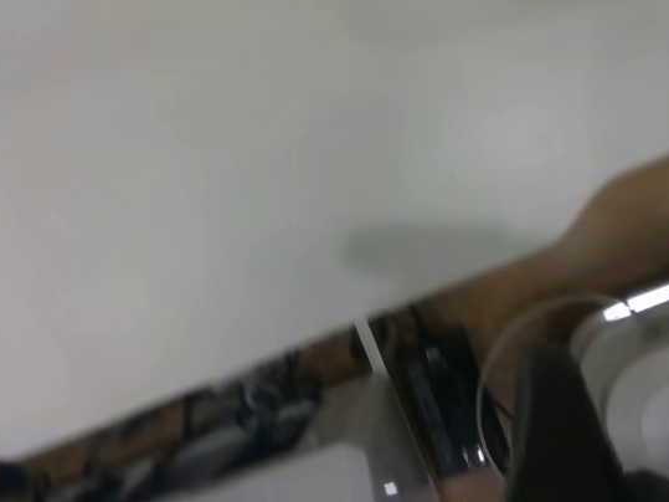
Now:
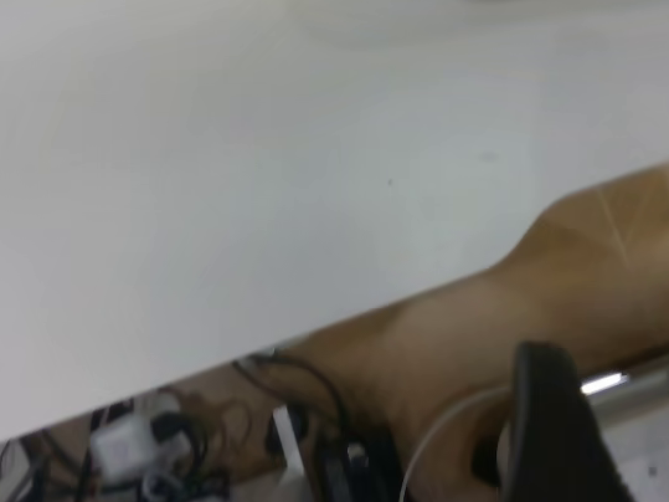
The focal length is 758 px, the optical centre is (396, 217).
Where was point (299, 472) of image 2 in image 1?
[384, 375]
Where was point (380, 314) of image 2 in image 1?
hidden
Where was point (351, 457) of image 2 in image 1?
[430, 360]
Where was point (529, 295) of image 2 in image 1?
[595, 200]
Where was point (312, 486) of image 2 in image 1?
[395, 386]
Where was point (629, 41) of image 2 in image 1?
out of view
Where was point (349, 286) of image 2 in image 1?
[418, 263]
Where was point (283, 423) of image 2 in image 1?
[365, 331]
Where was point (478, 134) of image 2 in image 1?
[532, 113]
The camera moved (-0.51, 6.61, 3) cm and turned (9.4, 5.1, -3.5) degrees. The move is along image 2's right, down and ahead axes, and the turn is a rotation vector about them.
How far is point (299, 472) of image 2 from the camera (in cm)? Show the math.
Match in image 1: (384, 375)
Lens distortion: small
With the camera's turn undone = (384, 375) rotated by (-9.4, -5.1, 3.5) degrees = (300, 509)
Parallax in y = 509 - 472 = 37 px
Pixels from centre = 509 - 217 = 292 px
Depth = (focal length * move down - pixels from centre * move ahead) / parallax = (758 * 6.61 - 292 * 3) / 37 = (5010.38 - 876) / 37 = 4134.38 / 37 = 111.7 cm
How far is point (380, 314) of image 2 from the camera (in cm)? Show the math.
Match in image 1: hidden, so can't triangulate
Depth ~ 115.1 cm
